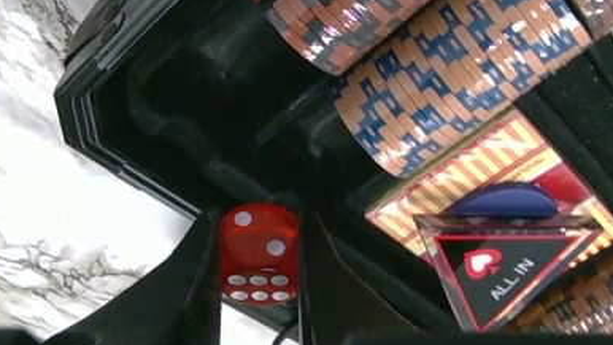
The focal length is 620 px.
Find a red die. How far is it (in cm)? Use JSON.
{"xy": [259, 234], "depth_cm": 13.6}
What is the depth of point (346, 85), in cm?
18.6
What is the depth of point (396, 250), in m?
0.236
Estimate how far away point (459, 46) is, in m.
0.170
